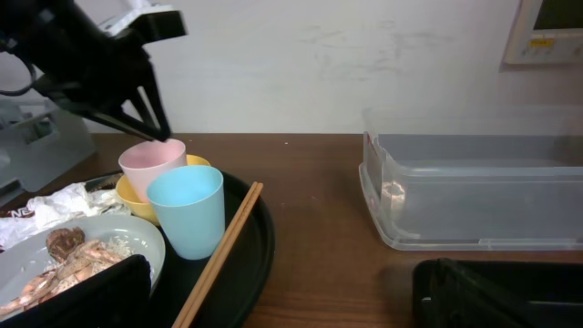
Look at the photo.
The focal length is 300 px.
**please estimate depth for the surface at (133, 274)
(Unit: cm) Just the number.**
8.5

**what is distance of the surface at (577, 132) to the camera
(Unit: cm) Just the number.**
41.8

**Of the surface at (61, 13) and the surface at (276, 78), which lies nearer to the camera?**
surface at (61, 13)

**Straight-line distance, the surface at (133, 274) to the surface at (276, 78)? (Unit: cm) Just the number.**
53.1

